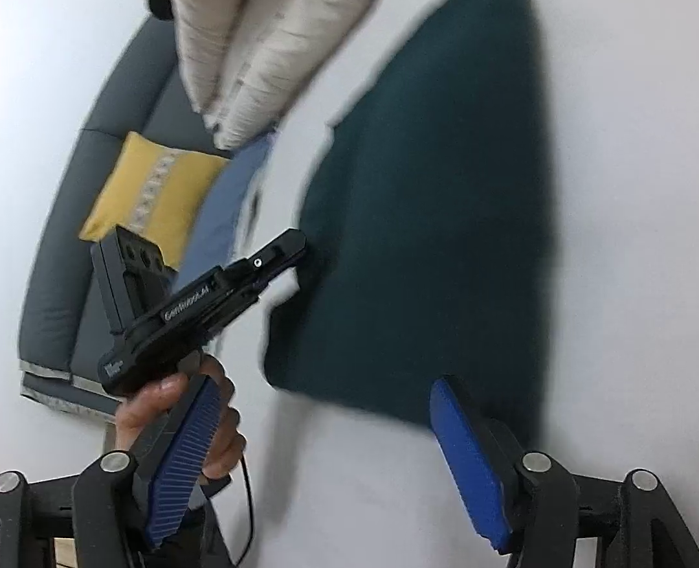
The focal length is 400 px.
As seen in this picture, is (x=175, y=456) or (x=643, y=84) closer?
(x=175, y=456)

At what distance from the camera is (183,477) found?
0.080 metres

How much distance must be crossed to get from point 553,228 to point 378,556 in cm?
16.9

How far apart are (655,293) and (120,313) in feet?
0.959

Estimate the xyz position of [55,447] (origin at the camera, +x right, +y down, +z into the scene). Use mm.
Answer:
(-1256, 710, 1288)

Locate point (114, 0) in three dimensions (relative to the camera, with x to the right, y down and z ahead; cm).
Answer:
(-129.9, -161.7, 156.7)

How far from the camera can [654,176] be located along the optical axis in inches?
3.95

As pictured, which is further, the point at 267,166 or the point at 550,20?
the point at 267,166

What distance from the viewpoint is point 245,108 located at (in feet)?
3.037

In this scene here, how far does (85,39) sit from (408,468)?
2.381 m

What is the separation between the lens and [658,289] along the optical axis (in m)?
0.093

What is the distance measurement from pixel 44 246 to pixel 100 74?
0.929 m

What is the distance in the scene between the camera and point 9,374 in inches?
48.60

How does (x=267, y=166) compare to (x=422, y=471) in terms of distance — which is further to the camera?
(x=267, y=166)

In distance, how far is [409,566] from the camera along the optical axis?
0.475 feet

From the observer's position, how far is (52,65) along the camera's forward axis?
1.421m

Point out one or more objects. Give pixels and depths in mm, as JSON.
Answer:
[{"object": "grey sofa", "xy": [60, 254], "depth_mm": 1291}, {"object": "yellow cushion", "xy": [153, 194], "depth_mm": 1243}]

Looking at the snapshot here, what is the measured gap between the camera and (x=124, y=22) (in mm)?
1580
